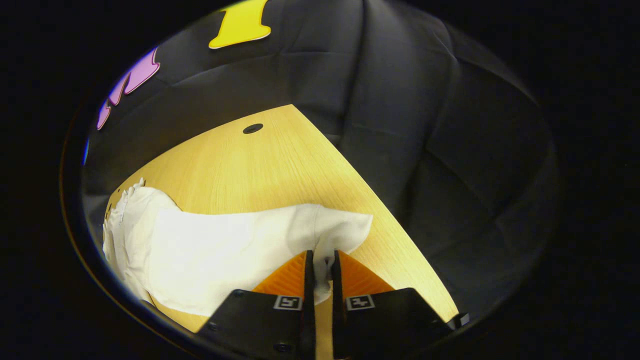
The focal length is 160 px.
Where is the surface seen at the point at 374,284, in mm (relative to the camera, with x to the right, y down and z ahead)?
(33, 70, 76)

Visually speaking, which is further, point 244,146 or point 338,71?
point 338,71

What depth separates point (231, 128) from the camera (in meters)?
0.377

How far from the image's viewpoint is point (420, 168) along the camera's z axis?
44.8 centimetres

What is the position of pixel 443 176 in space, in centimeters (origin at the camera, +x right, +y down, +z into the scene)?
(37.1, -2.6, 38.0)

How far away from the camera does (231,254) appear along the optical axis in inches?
5.15

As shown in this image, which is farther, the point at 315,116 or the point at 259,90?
the point at 315,116

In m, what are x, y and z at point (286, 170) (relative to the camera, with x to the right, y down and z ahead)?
(-0.049, -0.022, 0.222)

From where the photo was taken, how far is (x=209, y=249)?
0.133m

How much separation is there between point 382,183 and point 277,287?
1.803ft

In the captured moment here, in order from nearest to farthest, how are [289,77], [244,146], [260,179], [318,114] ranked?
[260,179] < [244,146] < [289,77] < [318,114]

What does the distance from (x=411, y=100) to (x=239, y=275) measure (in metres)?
0.548

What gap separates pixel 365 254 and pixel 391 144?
43.8 centimetres

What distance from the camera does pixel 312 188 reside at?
19.3 centimetres

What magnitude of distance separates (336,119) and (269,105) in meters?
0.241

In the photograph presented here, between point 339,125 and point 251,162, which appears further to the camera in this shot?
point 339,125

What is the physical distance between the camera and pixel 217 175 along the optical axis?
0.750ft

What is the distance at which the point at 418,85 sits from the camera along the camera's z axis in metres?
0.301

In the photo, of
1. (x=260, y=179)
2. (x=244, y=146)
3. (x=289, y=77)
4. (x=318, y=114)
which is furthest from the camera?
(x=318, y=114)

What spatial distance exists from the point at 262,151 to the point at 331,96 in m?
0.371

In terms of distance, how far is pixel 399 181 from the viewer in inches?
20.62

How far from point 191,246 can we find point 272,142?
9.42 inches

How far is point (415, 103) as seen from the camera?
34.5 centimetres
